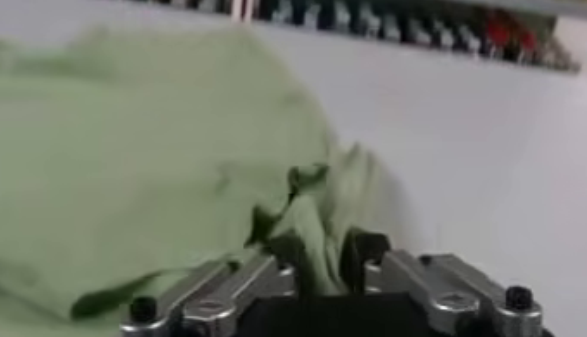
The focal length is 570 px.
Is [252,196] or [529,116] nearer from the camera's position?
[252,196]

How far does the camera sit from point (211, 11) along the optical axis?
4.776 ft

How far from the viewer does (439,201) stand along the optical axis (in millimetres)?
373

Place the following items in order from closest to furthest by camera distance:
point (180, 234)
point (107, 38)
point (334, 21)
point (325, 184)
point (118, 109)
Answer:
1. point (180, 234)
2. point (325, 184)
3. point (118, 109)
4. point (107, 38)
5. point (334, 21)

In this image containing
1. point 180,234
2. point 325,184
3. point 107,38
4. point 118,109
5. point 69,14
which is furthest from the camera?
point 69,14

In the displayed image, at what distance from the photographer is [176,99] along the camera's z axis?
43.2cm

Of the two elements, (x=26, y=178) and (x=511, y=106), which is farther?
(x=511, y=106)

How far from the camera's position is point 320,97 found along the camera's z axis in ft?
1.602

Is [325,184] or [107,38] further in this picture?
[107,38]

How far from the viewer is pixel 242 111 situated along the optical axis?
429mm

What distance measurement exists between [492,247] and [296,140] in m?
0.147

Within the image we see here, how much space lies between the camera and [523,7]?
142.4 centimetres

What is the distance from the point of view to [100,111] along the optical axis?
40.0 cm

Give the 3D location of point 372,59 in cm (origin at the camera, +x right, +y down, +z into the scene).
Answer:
(8.3, -11.4, 59.2)

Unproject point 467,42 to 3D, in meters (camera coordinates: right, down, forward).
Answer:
(0.461, -0.334, 1.485)

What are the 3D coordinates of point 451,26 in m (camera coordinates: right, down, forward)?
(0.454, -0.406, 1.606)

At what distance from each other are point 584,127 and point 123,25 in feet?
1.478

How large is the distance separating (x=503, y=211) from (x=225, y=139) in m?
0.192

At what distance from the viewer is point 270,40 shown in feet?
1.940

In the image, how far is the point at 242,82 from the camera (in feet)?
1.551

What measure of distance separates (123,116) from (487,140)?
0.931 ft

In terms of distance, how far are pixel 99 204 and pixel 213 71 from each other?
208 millimetres

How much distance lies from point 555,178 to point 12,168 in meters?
0.370
